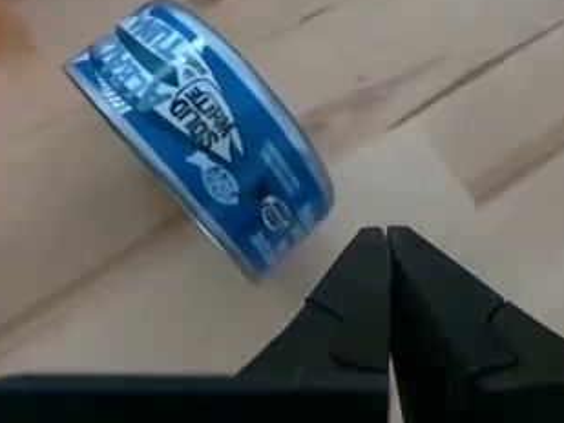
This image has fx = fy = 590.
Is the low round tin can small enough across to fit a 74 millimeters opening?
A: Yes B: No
A
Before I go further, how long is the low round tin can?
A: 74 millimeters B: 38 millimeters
A
